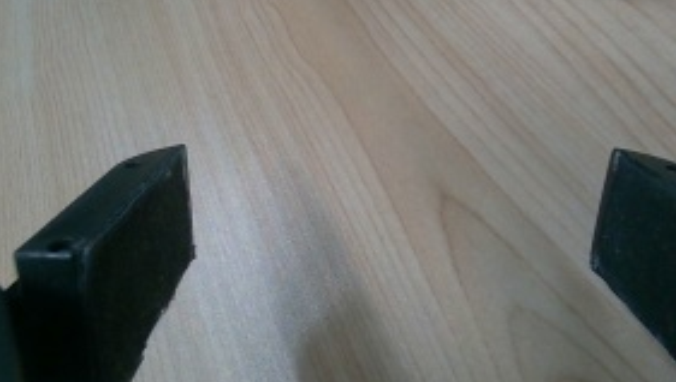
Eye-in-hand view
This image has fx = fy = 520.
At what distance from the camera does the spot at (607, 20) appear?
In camera coordinates, the spot at (607, 20) has a depth of 145 millimetres.
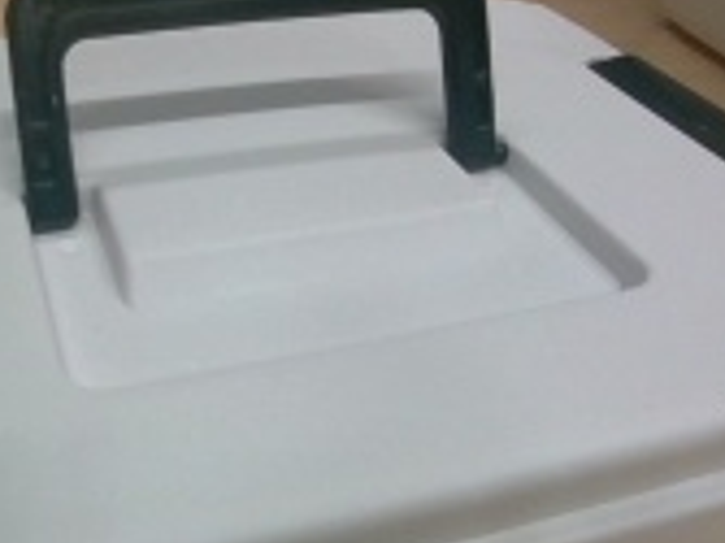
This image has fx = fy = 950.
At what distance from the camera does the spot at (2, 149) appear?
In camera coordinates, the spot at (2, 149) has a depth of 199 millimetres.
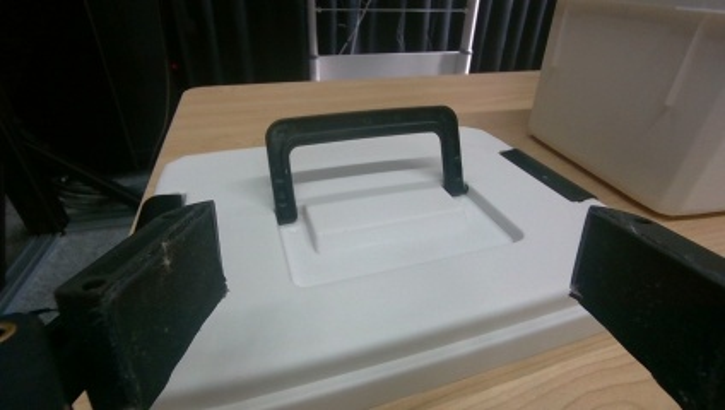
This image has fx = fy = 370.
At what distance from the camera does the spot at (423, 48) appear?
In camera coordinates, the spot at (423, 48) has a depth of 2060 millimetres.
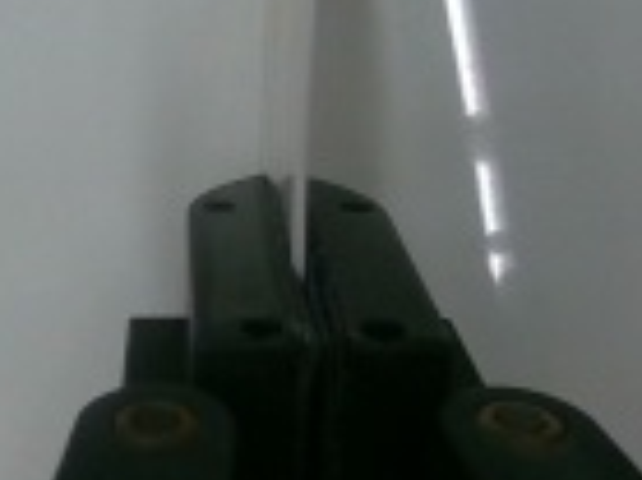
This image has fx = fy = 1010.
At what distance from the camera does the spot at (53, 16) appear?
In camera coordinates, the spot at (53, 16) has a depth of 178 millimetres.
